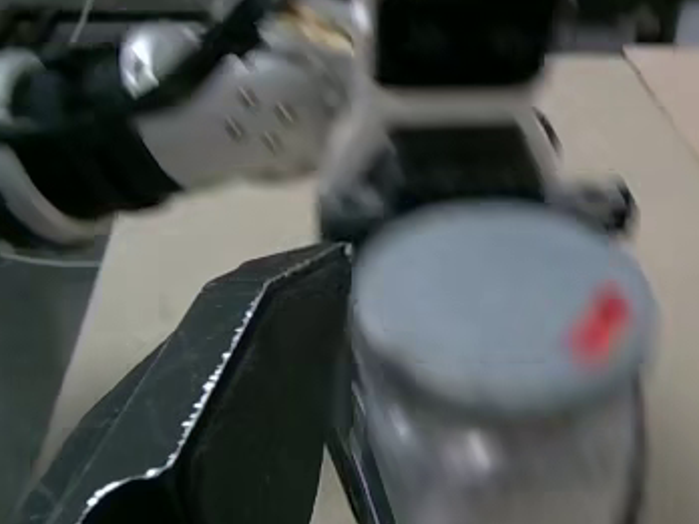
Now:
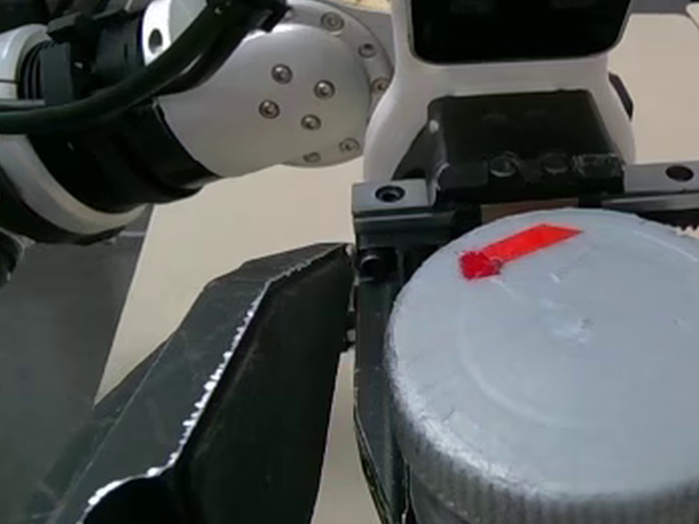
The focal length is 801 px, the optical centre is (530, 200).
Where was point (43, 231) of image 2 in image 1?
[22, 239]
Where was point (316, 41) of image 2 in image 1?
[281, 71]
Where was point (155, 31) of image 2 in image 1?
[138, 60]
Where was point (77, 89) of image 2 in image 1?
[66, 110]
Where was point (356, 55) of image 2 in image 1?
[315, 84]
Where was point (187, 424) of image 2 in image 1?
on the gripper
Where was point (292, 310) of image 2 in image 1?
on the gripper
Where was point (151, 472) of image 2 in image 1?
on the gripper
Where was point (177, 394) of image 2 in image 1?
on the gripper
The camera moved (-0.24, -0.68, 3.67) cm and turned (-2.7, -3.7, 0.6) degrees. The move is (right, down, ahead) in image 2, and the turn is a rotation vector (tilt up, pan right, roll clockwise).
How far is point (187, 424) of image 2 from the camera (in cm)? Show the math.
Same point in image 1: it moves with the camera, so can't triangulate
Depth ~ 6.1 cm
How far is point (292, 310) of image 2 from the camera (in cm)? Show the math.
Same point in image 1: it moves with the camera, so can't triangulate
Depth ~ 7.8 cm
